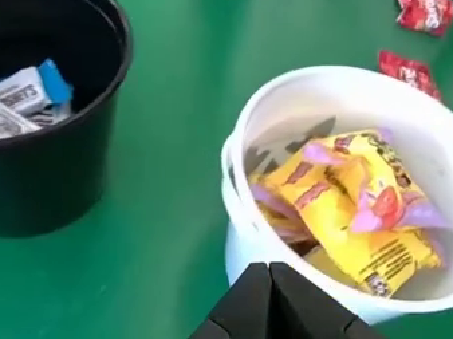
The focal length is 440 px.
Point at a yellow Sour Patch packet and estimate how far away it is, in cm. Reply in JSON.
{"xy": [379, 257], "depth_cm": 21.7}
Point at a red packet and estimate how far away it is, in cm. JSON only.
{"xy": [400, 69], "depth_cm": 44.5}
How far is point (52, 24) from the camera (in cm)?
27.7
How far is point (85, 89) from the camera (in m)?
0.295
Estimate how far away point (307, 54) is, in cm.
43.9
